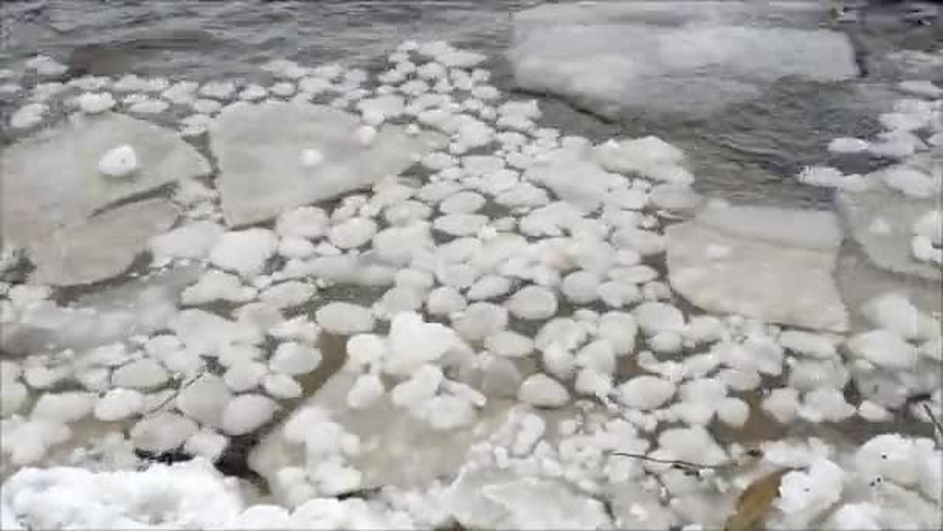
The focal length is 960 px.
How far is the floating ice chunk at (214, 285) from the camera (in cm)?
153.6
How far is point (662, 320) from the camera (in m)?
1.45
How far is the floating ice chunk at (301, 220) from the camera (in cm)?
168.6
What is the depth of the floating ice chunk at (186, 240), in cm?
164.3
